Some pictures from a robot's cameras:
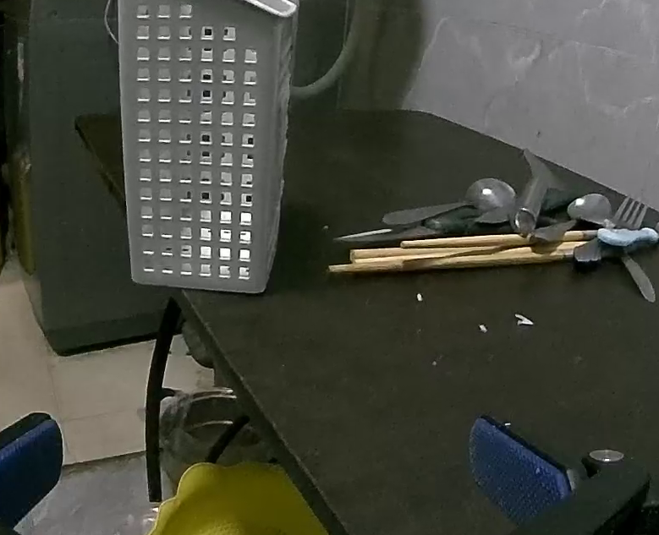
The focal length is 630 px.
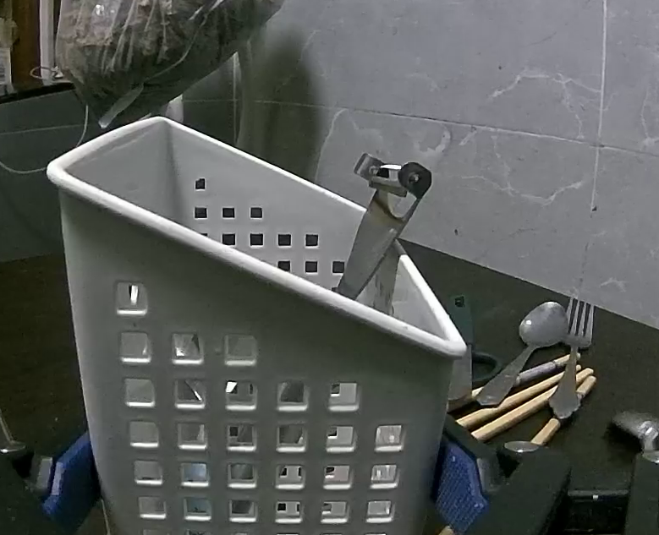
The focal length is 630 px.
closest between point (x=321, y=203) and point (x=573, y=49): point (x=321, y=203)
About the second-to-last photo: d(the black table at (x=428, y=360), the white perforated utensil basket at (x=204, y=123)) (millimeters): 148
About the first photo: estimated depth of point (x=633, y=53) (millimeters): 567
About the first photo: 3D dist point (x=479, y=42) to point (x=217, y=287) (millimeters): 589
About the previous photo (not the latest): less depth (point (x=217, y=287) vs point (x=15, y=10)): point (x=217, y=287)
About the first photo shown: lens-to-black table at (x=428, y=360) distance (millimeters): 283
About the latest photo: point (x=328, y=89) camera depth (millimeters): 795
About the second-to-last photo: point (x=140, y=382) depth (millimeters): 1381
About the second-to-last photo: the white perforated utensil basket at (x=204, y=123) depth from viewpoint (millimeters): 280
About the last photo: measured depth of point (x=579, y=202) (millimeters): 547
